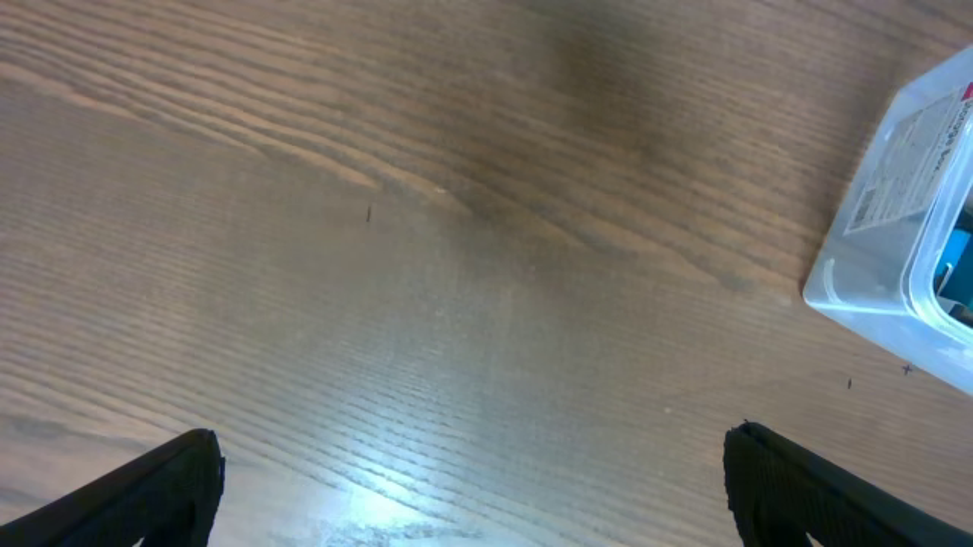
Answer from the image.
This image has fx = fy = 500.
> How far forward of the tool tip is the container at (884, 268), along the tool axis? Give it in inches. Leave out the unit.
5.9
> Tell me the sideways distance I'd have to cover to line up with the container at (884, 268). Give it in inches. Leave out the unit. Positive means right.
7.8
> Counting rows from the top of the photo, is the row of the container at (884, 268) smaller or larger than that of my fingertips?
smaller
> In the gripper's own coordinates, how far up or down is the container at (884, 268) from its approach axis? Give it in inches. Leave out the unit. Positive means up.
-1.3
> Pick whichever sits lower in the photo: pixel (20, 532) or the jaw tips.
pixel (20, 532)
